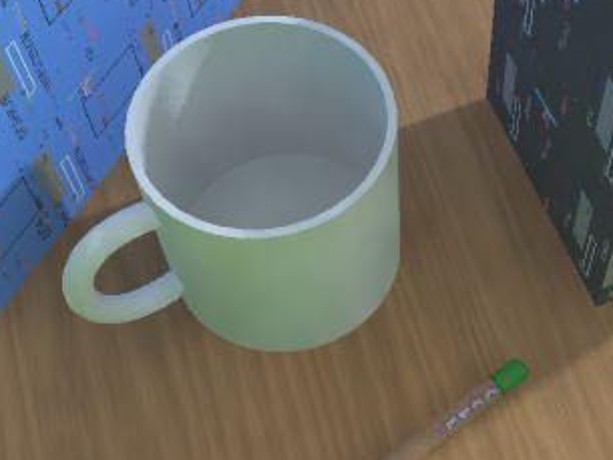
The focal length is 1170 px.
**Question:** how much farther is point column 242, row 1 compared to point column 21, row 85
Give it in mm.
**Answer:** 118 millimetres

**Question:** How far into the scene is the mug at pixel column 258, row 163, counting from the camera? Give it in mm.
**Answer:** 473 millimetres

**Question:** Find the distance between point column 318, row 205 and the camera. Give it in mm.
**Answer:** 461 millimetres

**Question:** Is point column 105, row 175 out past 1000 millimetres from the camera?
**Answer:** no

